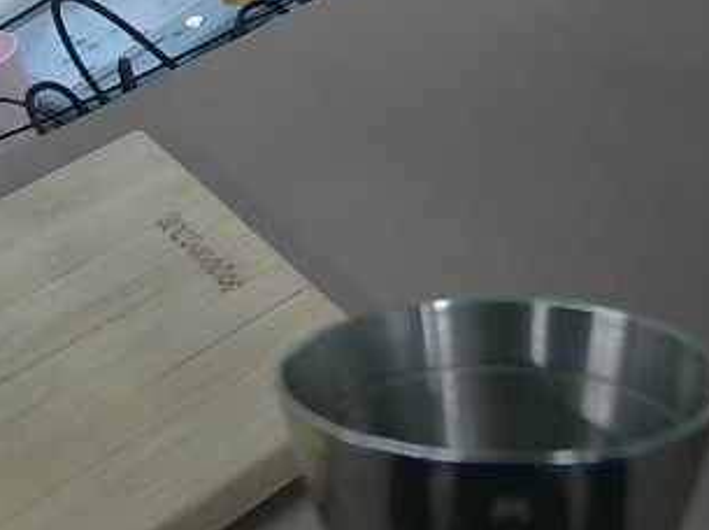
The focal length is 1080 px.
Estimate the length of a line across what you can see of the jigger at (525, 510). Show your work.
True size: about 5.5 cm
Opposite edges: (317, 510), (689, 510)
Apparent size = 689 - 317 = 372 px
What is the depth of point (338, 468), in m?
0.16
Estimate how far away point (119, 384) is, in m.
0.40
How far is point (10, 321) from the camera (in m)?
0.44
